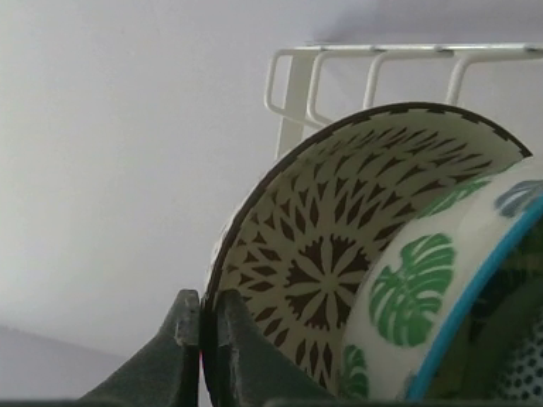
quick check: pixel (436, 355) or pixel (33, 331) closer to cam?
pixel (436, 355)
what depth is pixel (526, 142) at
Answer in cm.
31 cm
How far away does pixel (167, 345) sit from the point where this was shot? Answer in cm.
10 cm
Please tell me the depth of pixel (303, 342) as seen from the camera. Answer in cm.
17 cm
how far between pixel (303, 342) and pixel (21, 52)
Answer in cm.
29 cm
